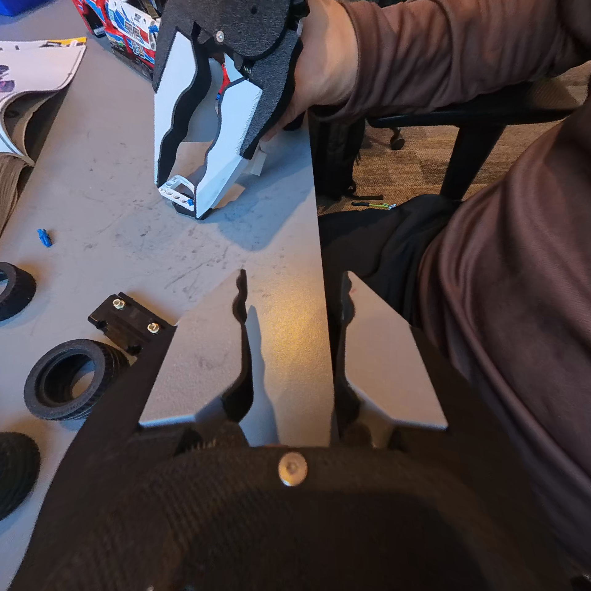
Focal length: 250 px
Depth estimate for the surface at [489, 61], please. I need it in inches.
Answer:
9.6 inches
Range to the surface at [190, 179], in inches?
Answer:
9.1 inches
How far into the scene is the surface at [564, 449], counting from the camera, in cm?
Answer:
14.4 centimetres
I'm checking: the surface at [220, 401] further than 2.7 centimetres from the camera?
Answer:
yes
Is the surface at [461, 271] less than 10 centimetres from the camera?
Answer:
no
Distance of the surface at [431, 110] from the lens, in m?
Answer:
0.282 metres
